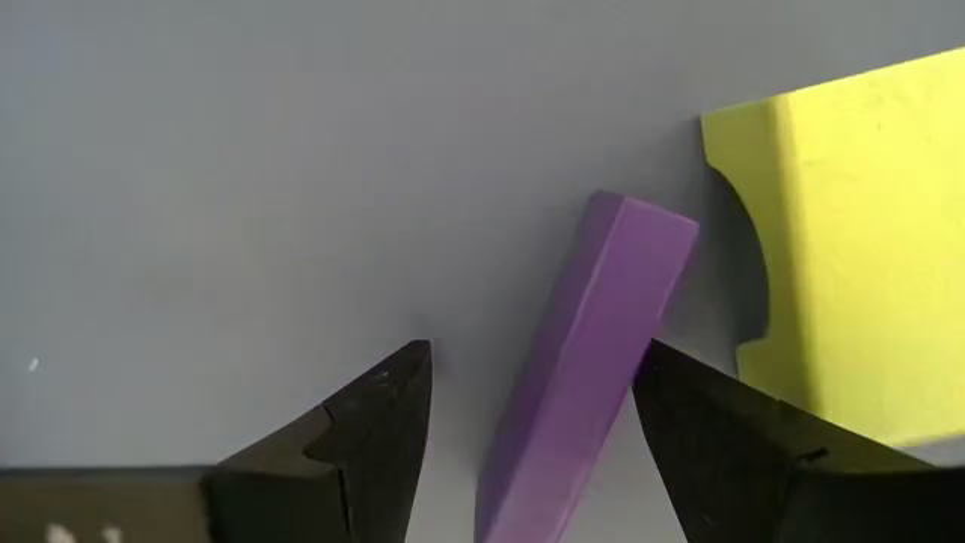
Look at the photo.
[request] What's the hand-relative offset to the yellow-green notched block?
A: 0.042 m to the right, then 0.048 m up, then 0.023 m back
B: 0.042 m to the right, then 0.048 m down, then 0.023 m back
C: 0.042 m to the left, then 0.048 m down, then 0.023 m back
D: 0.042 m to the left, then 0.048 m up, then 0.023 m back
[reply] A
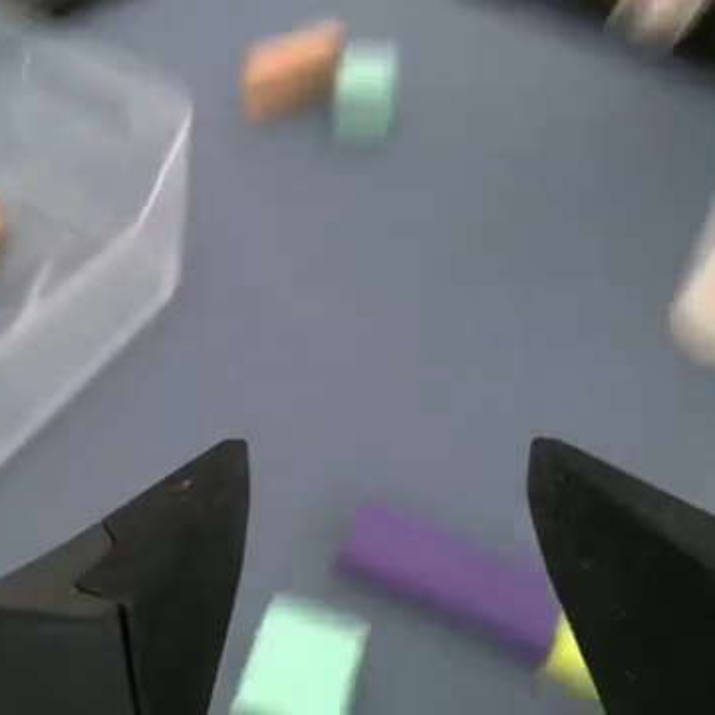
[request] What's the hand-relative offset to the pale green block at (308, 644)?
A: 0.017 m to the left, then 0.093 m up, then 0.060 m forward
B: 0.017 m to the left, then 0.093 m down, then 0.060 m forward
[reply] B
